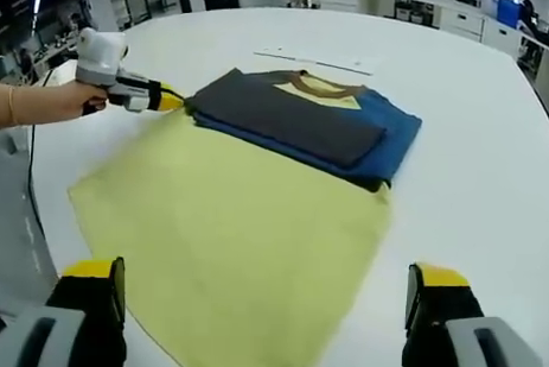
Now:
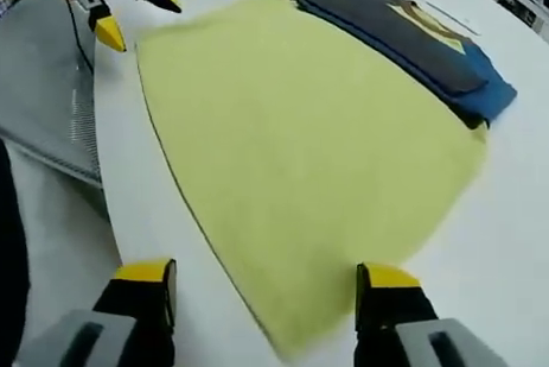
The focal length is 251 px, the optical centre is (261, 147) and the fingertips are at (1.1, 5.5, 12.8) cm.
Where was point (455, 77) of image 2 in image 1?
[349, 146]
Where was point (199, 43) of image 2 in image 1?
[120, 187]
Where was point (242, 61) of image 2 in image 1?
[158, 201]
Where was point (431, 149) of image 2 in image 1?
[332, 234]
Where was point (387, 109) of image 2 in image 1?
[286, 213]
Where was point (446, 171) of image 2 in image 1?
[351, 248]
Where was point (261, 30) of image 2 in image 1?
[168, 161]
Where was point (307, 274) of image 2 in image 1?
[255, 365]
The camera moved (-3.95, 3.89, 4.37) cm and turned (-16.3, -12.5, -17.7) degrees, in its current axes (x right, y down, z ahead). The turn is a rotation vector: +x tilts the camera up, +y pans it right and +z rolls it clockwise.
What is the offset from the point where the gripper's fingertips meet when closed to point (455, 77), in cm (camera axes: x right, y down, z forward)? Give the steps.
Same point in image 1: (349, 146)
Lens distortion: too large to triangulate
Depth by eye ~ 20.1 cm
Right of the camera ~ 20.8 cm
Down from the camera ~ -7.4 cm
From the fingertips = (right, down, depth) - fingertips = (20.8, -7.4, 20.1) - (1.1, 5.5, 12.8) = (19.7, -12.9, 7.3) cm
If I closed now, would that point be between the fingertips? no
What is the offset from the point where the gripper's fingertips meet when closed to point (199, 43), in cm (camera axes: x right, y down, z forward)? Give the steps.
Same point in image 1: (120, 187)
Lens distortion: too large to triangulate
Depth by eye ~ 26.6 cm
Right of the camera ~ -7.1 cm
Down from the camera ~ -12.0 cm
From the fingertips = (right, down, depth) - fingertips = (-7.1, -12.0, 26.6) - (1.1, 5.5, 12.8) = (-8.2, -17.5, 13.8) cm
If I closed now, would that point be between the fingertips? no
